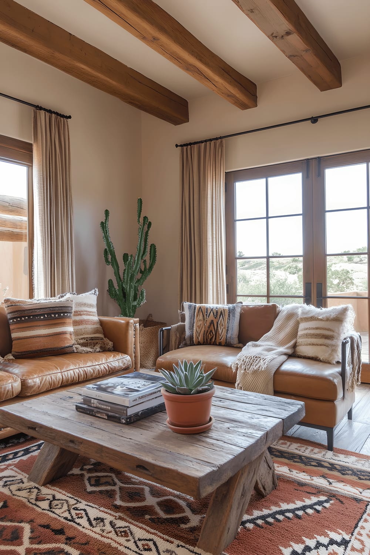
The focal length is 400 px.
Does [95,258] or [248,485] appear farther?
[95,258]

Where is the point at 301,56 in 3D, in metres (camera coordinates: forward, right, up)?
(3.08, 0.91, 1.73)

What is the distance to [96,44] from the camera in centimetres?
341

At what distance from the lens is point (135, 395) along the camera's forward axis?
1.54 m

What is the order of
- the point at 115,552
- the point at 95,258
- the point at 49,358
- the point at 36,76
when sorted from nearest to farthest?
the point at 115,552 → the point at 49,358 → the point at 36,76 → the point at 95,258

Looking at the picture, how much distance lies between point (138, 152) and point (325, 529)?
14.3 feet

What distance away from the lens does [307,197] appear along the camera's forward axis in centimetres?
386

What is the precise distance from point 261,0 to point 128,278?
8.56 ft

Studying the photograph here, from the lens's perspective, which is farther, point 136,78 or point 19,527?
point 136,78

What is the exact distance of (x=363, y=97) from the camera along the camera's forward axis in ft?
11.5

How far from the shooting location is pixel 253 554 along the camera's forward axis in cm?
132

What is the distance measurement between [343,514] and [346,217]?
9.11 feet

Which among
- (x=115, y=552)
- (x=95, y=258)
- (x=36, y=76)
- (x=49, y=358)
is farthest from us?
(x=95, y=258)

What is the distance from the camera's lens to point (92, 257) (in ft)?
13.9

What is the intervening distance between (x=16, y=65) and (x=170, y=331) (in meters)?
2.66

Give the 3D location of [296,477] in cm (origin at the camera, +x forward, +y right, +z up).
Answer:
(183, 52, -93)

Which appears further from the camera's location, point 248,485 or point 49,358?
point 49,358

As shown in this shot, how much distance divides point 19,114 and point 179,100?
1.79 meters

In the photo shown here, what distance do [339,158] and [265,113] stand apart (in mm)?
894

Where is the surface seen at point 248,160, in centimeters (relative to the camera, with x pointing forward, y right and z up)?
(415, 66, 122)

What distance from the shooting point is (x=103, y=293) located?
4.34 meters

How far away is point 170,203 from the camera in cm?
470

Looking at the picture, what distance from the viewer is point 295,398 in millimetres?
2295
